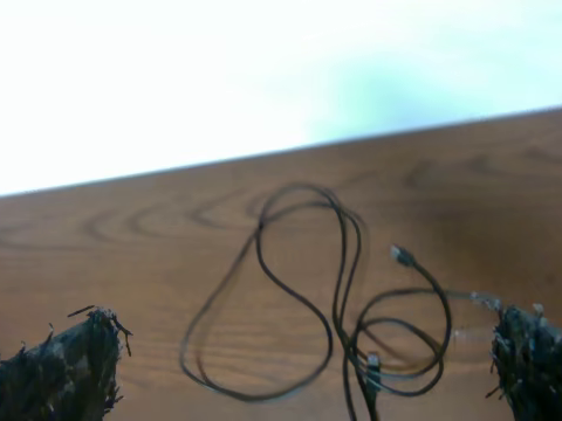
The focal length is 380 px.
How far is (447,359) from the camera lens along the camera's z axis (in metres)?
0.406

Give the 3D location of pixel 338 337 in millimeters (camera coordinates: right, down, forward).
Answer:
(68, 149, 444)

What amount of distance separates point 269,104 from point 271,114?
0.018 meters

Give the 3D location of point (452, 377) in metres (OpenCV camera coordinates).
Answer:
(0.183, 0.178, 0.396)

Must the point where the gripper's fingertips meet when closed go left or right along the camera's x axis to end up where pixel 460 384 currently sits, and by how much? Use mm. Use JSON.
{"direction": "right", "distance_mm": 186}

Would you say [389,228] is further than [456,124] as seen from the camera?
No

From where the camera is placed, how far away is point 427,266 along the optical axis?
18.17 inches

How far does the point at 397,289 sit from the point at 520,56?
12.67 inches

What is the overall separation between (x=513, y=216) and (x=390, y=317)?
0.202m

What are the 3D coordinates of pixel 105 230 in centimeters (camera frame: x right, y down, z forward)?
(-28.8, 3.4, 63.7)

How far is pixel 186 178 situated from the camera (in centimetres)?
64.7

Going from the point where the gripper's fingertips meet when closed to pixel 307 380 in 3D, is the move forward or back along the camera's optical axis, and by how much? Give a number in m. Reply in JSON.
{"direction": "forward", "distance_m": 0.341}

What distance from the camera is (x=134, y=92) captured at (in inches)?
20.46

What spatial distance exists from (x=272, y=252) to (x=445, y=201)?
245mm

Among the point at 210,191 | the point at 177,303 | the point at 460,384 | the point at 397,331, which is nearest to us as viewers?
the point at 460,384

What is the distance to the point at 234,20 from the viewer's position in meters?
0.427

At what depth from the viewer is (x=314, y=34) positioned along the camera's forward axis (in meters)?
0.435

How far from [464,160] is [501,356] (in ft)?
1.602

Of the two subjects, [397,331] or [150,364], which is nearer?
[397,331]

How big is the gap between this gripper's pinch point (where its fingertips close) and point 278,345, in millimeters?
393

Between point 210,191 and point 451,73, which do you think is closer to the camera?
point 451,73

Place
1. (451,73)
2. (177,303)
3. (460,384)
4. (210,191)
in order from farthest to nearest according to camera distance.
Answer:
(210,191)
(177,303)
(451,73)
(460,384)

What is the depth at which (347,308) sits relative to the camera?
0.464 m

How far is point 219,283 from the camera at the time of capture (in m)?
0.530

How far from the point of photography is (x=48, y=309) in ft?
1.932

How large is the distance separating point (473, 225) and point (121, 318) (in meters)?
0.494

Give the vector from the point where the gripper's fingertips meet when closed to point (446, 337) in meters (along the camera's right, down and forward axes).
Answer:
(0.181, 0.107, 0.319)
